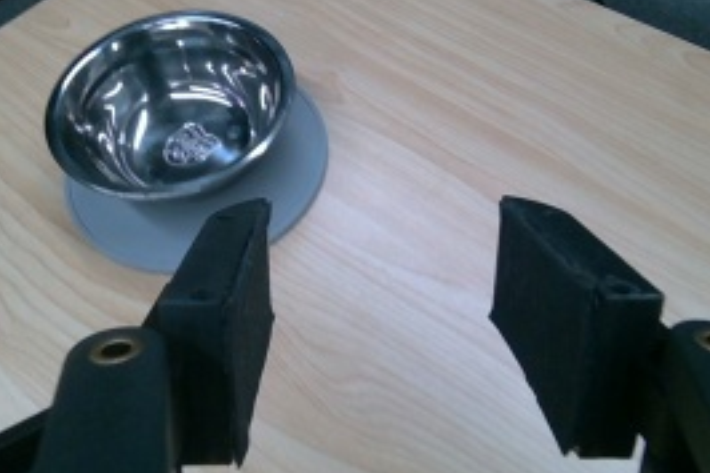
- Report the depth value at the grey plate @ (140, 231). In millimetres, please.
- Depth: 331 millimetres.
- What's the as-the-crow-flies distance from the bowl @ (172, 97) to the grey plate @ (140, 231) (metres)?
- Around 0.090 metres.
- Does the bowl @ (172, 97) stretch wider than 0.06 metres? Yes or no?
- yes
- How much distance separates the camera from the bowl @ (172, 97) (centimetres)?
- Close to 36.7 centimetres.
